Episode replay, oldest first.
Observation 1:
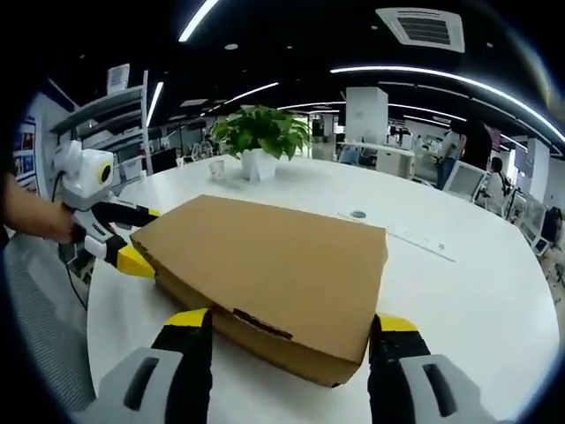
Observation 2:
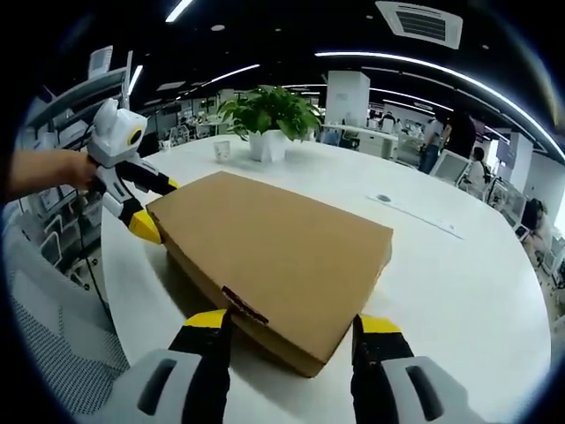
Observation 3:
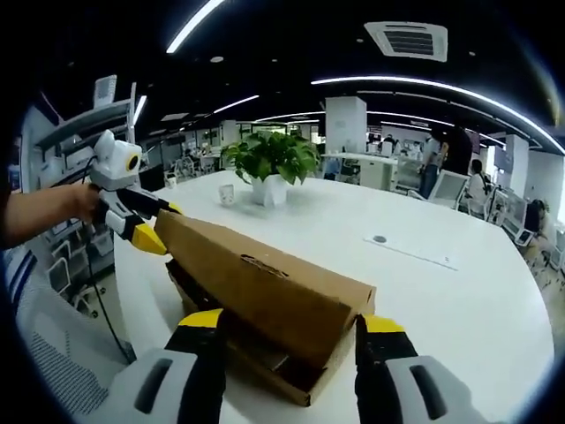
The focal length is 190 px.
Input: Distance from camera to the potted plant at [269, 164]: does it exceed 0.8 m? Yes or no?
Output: no
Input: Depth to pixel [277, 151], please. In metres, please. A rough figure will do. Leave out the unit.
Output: 0.63
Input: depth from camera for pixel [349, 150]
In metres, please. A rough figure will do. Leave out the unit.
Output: 5.02
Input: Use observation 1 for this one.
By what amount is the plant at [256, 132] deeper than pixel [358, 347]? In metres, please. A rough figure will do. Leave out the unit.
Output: 0.51
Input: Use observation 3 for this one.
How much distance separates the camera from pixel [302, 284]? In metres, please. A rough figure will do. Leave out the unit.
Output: 0.10
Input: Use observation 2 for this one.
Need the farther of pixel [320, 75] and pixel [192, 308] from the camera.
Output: pixel [320, 75]
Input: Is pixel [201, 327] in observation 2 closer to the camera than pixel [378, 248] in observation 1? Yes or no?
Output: yes
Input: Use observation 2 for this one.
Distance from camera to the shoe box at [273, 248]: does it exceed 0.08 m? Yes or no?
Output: yes
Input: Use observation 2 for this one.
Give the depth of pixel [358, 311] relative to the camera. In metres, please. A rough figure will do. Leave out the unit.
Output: 0.10
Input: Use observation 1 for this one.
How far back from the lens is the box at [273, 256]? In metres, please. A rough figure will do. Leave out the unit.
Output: 0.15
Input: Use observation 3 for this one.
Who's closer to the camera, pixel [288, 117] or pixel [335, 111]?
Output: pixel [335, 111]
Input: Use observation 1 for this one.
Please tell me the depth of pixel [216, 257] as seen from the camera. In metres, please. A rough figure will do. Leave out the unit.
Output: 0.15
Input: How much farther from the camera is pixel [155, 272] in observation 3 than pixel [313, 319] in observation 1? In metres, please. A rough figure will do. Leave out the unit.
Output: 0.27
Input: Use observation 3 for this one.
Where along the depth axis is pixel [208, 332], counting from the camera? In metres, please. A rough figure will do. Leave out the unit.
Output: 0.08
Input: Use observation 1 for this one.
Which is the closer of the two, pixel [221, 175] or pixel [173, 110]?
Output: pixel [221, 175]
